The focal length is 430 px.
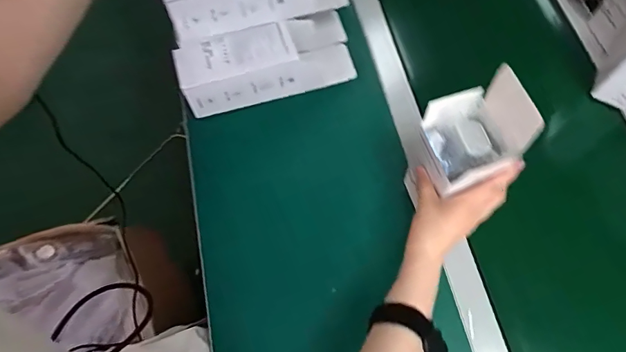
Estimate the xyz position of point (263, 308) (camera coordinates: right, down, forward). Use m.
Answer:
(-0.085, 0.235, 0.803)

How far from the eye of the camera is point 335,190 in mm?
779

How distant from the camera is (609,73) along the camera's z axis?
58.8 cm

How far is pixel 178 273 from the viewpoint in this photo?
1.157 meters

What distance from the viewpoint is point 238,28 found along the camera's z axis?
0.609 metres

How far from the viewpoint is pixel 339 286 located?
80.1 centimetres

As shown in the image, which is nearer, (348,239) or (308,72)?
(308,72)

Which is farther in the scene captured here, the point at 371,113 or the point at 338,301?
the point at 338,301

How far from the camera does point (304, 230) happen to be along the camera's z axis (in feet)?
2.615

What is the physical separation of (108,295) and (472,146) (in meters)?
0.789

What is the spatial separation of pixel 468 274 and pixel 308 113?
0.588 meters

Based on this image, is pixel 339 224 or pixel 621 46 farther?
pixel 339 224

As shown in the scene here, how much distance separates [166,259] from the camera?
1.148m

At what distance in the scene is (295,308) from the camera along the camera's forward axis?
0.803 metres

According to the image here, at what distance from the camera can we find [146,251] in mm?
1134

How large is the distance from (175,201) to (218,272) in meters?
0.382

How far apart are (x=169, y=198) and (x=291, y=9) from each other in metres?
0.655

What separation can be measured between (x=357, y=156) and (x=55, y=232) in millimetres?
649

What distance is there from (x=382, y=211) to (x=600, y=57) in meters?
0.443

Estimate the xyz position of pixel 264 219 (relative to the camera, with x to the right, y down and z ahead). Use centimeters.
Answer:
(-8.3, 7.6, 78.4)

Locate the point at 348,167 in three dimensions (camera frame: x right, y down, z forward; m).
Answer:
(0.065, -0.015, 0.762)
